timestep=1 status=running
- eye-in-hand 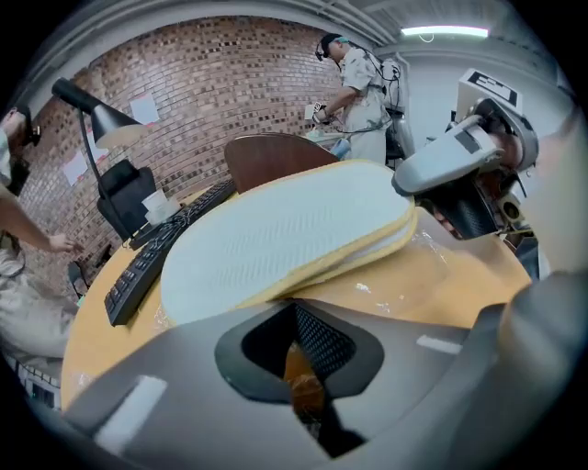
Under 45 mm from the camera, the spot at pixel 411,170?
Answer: no
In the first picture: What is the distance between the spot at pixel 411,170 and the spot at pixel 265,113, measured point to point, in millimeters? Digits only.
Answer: 1698
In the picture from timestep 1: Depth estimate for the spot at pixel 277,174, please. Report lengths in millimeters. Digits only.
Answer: 177
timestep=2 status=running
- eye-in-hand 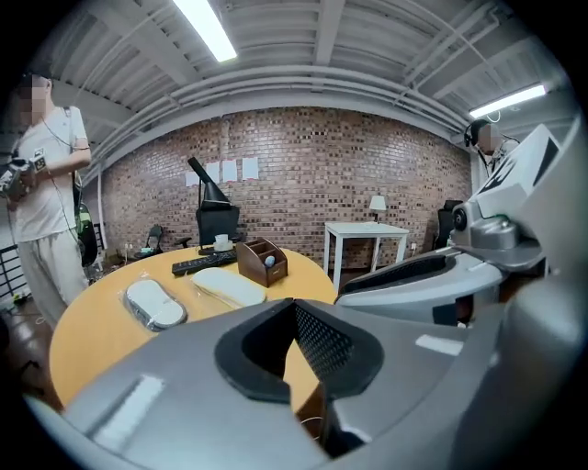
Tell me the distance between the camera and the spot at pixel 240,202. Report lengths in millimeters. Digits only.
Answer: 1769
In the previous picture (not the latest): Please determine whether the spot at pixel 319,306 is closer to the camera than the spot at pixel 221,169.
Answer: yes
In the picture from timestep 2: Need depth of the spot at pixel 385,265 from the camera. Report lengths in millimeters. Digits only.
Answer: 1912
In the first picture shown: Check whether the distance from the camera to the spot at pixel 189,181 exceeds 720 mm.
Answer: yes
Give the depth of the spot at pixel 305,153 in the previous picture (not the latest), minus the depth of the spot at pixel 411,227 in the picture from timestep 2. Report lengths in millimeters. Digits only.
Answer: -1639
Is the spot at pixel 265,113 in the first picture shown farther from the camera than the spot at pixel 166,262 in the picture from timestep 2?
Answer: yes
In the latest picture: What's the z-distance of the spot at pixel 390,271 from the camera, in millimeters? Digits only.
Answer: 108
